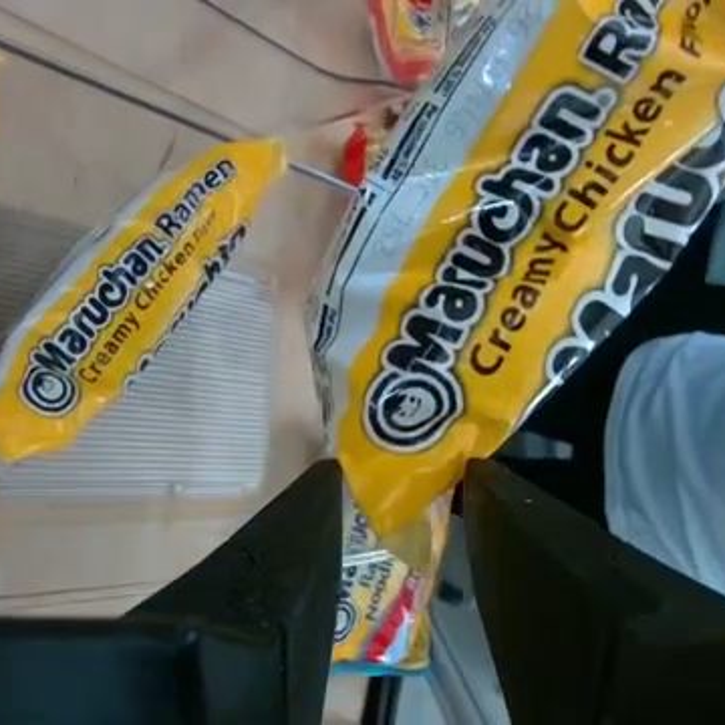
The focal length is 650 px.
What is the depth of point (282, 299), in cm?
38.0
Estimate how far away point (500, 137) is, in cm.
11.1
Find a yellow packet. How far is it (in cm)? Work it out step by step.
Pixel: (139, 272)
Edges: (79, 251), (173, 327)
Size in the image = √((173 − 79)² + (327 − 251)²) = 121 px
Physical size ≈ 3.6 cm
Depth = focal length × physical size / size in the image = 650 × 3.6 / 121 = 19.3 cm
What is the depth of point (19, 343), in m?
0.181
